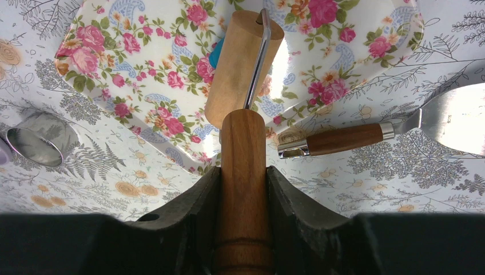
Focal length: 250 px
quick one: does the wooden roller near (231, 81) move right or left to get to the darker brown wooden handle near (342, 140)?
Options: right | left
right
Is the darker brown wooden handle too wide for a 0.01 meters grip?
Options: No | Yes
Yes
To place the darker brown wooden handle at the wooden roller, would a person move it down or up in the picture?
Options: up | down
up
